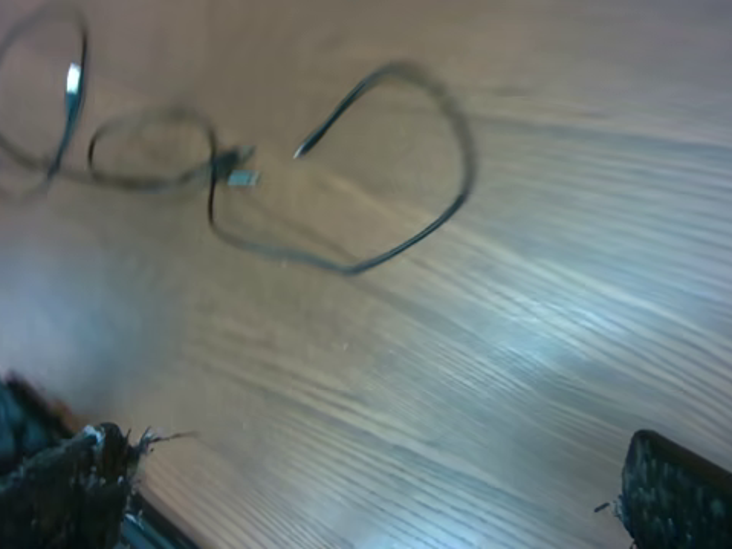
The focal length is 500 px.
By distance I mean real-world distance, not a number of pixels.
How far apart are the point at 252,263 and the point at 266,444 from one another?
0.168 metres

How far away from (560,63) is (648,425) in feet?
0.912

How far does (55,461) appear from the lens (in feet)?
0.255

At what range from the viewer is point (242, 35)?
1.734 ft

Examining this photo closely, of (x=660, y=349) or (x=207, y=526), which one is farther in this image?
(x=207, y=526)

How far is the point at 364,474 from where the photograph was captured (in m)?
0.411

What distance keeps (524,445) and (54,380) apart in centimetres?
53.0

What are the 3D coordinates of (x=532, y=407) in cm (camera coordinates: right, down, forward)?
(12.3, 9.8, 36.2)

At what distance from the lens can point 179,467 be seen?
1.620 feet

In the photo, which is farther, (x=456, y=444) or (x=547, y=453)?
(x=456, y=444)

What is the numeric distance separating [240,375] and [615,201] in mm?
357

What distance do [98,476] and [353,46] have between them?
0.456 m

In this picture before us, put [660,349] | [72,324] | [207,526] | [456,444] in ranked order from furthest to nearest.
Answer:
[72,324] > [207,526] > [456,444] > [660,349]

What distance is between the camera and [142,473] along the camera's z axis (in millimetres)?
513

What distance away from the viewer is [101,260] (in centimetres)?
57.7

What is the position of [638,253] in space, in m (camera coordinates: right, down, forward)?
(0.194, -0.015, 0.344)

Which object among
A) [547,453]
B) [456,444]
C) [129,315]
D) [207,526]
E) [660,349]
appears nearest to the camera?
[660,349]

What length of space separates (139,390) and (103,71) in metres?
0.393

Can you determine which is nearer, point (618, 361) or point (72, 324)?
point (618, 361)

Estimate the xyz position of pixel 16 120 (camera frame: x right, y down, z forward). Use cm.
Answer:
(-47.4, -21.0, 68.6)

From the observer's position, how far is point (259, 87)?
509 mm

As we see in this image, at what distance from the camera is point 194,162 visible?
0.534 metres

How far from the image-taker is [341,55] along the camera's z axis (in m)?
0.471
